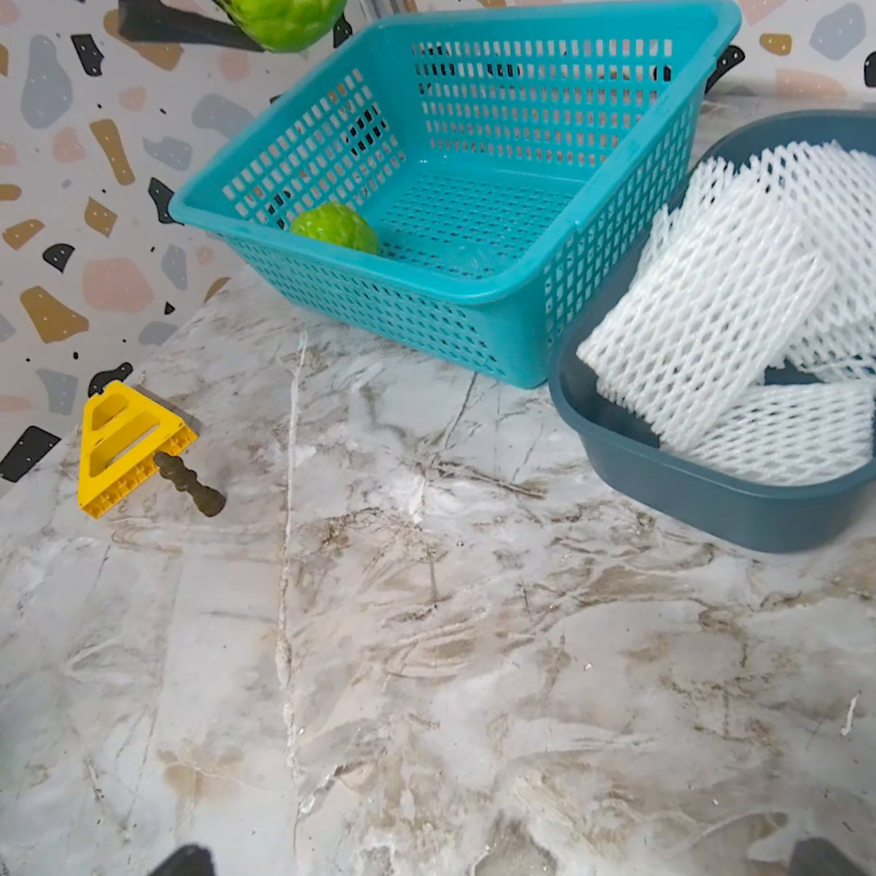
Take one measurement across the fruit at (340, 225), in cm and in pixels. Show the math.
Real size ≈ 5.5 cm
Edges: (302, 215), (375, 234)
Apparent size = √((375 - 302)² + (234 - 215)²) = 75 px
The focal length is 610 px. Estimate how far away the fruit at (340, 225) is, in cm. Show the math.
Depth = focal length · real size / apparent size = 610 · 5.5 / 75 = 44.7 cm
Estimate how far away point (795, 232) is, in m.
0.256
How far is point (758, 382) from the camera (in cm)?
30.9
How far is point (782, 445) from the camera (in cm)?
27.4
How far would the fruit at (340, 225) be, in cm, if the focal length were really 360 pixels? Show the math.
Depth = focal length · real size / apparent size = 360 · 5.5 / 75 = 26.4 cm
